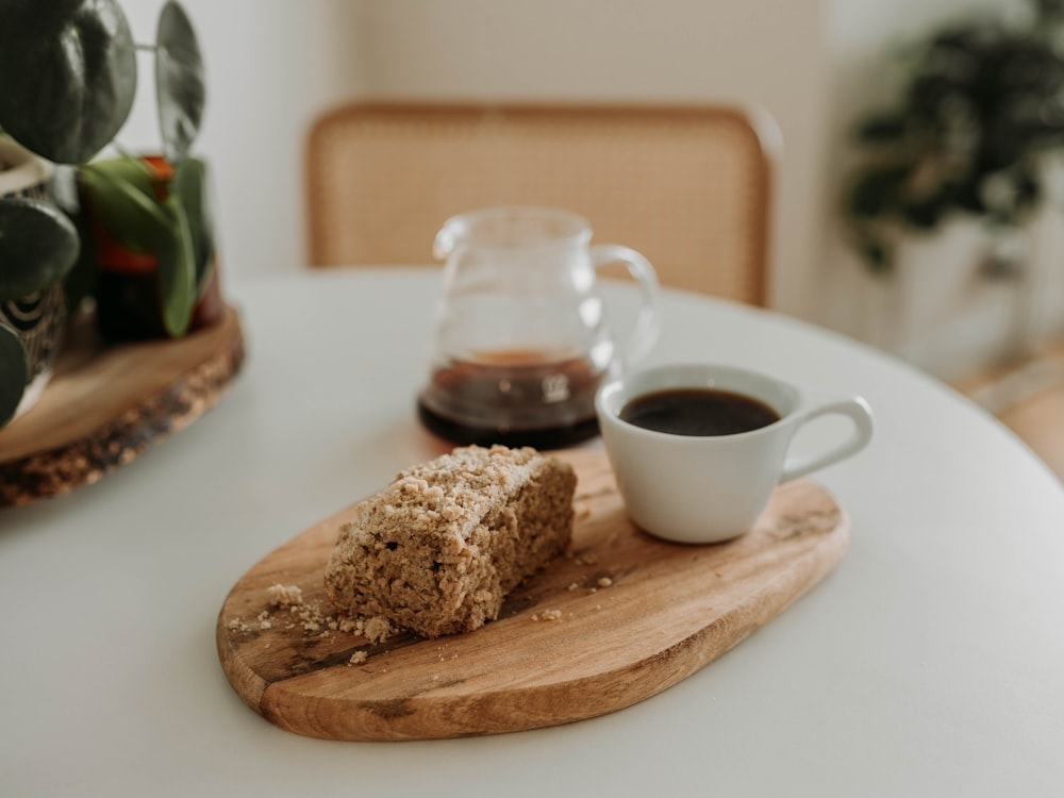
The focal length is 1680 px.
I'm curious how wide the white ceramic cup is. Report lengths in centimeters. -> 7.3 centimetres
Longest side of the white ceramic cup — how long (centimeters)? -> 10.9 centimetres
Grasp planning: width of the glass coffee carafe (centimeters)? -> 10.3 centimetres
The crumb cake slice at [452, 539] is how far from the glass coffee carafe at [527, 328] (centimeters)? -> 22.2 centimetres
Does the crumb cake slice measure less than 5 centimetres from side to side? Write 1 for yes and 0 for no. -> 0
Estimate depth: the glass coffee carafe. Report lengths in centimeters. -> 83.6 centimetres
